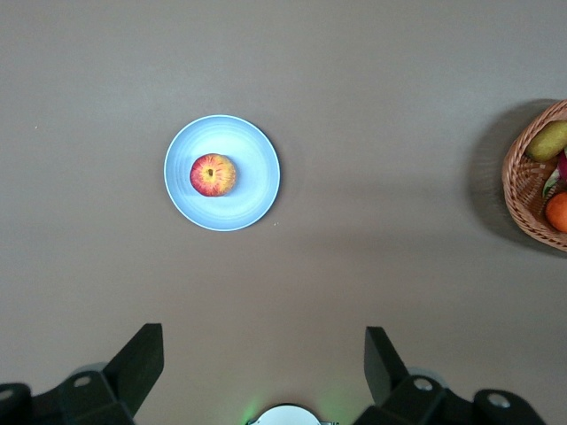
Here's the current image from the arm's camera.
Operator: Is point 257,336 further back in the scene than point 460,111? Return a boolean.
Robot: true
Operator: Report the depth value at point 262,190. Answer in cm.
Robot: 60.5
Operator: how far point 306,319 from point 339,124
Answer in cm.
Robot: 37.1
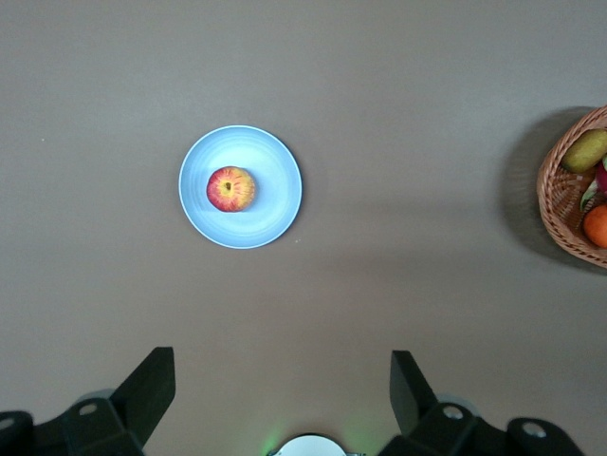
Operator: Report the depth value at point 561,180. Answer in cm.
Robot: 58.2
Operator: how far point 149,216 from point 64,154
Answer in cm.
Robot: 17.2
